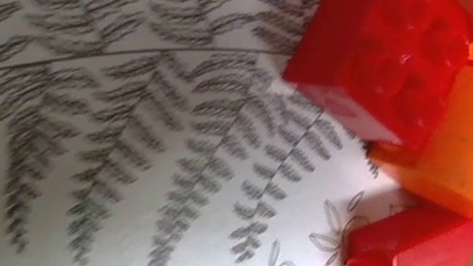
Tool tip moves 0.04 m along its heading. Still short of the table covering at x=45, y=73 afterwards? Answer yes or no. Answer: No.
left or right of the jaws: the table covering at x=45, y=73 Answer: The table covering at x=45, y=73? left.
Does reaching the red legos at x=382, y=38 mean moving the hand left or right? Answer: Going by the photo, right.
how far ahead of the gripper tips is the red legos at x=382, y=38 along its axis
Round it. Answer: I'd say 0.04 m.
